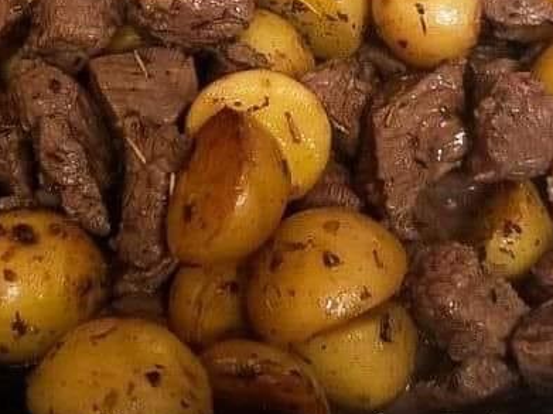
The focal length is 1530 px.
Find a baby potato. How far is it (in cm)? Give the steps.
Pixel: (123, 390)
Opposite edges: (33, 370), (211, 410)
Apparent size = sqrt((211 - 33)**2 + (410 - 370)**2) = 182 px
Actual size ~ 4.1 cm
Depth = focal length * actual size / apparent size = 1530 * 4.1 / 182 = 34.5 cm
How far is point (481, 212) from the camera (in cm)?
40.9
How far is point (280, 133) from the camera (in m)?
0.39
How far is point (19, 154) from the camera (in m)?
0.41
